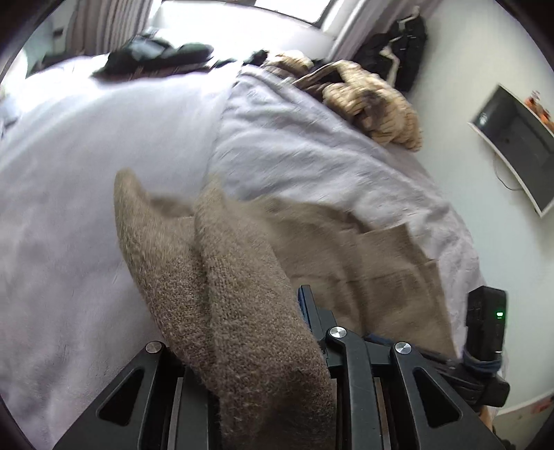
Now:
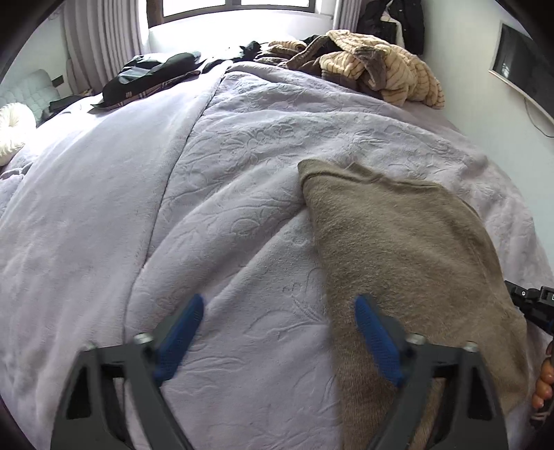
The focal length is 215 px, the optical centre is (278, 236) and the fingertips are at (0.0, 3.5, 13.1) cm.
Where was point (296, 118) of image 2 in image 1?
[314, 150]
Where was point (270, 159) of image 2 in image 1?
[297, 185]
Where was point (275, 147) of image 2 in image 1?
[301, 175]
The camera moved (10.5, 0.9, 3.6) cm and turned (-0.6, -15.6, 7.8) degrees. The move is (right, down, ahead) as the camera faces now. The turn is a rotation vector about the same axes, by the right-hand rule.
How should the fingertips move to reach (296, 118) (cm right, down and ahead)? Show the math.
Match in image 1: (314, 150)
Lens distortion: noticeable, but triangulation still works here
Without the rotation = (314, 150) rotated by (0.6, 15.6, -7.8) degrees = (365, 132)
Shift in x = 365 - 296 = 69 px
Pixels from centre = 365 - 278 = 87 px
Depth = (focal length × move right - pixels from centre × move ahead) / shift = (215 × 10.5 - 87 × 3.6) / 69 = (2257.5 - 313.2) / 69 = 1944.3 / 69 = 28.2 cm
Right of the camera ≈ 2.6 cm
Down from the camera ≈ -17.5 cm
From the fingertips = (right, down, depth) - fingertips = (2.6, -17.5, 28.2) - (0.0, 3.5, 13.1) = (2.6, -21.0, 15.1) cm
Between the fingers? no
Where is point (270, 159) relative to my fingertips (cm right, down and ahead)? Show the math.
Match in image 1: (297, 185)
Lens distortion: small
Without the rotation = (297, 185) rotated by (0.6, 15.6, -7.8) degrees = (351, 173)
Shift in x = 351 - 270 = 81 px
Pixels from centre = 351 - 278 = 73 px
Depth = (focal length × move right - pixels from centre × move ahead) / shift = (215 × 10.5 - 73 × 3.6) / 81 = (2257.5 - 262.8) / 81 = 1994.7 / 81 = 24.6 cm
Right of the camera ≈ -1.0 cm
Down from the camera ≈ -9.4 cm
From the fingertips = (right, down, depth) - fingertips = (-1.0, -9.4, 24.6) - (0.0, 3.5, 13.1) = (-1.0, -12.9, 11.5) cm
Between the fingers? no
